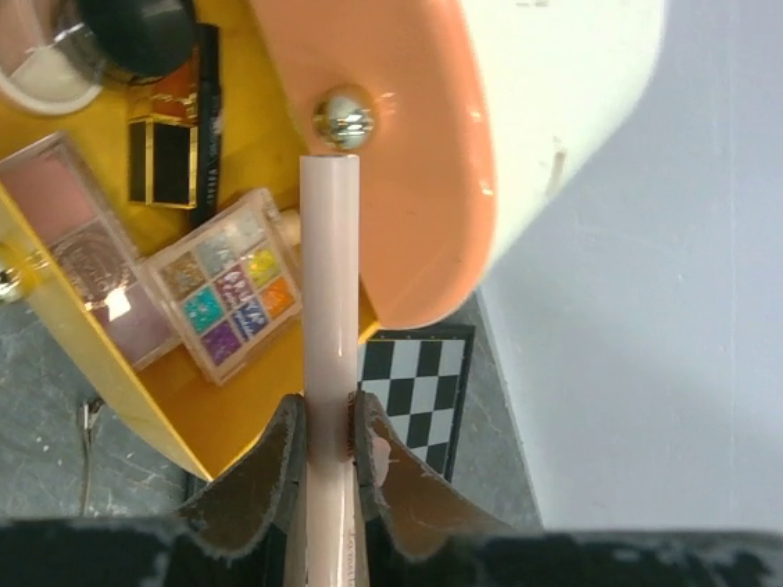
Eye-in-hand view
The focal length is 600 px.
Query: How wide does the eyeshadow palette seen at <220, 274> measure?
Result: 68 millimeters
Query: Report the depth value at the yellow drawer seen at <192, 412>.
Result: 284 millimeters
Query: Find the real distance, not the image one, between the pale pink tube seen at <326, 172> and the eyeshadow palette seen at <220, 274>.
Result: 161 millimeters
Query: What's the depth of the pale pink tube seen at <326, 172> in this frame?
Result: 129 millimeters
